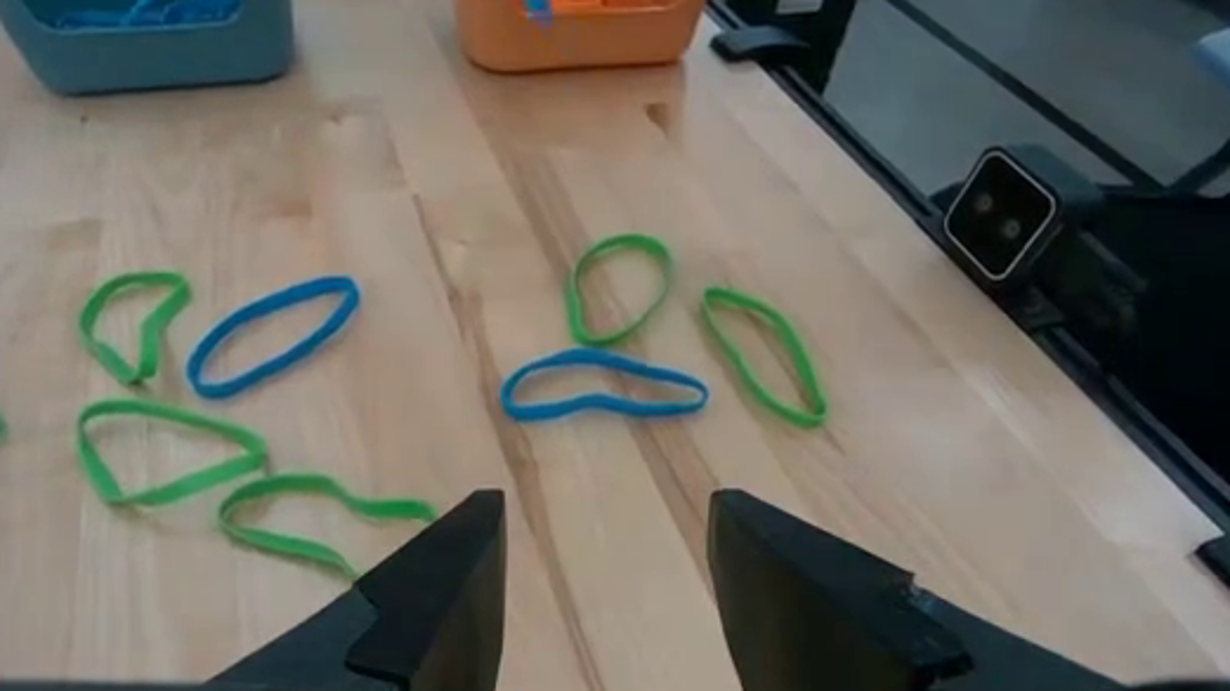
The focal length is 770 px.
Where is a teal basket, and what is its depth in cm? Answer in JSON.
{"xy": [86, 62], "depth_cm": 39.3}
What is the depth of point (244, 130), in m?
0.396
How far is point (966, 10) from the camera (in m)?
2.487
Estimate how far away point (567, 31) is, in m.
0.424
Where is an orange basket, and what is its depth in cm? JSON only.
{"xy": [624, 15], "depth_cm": 42.2}
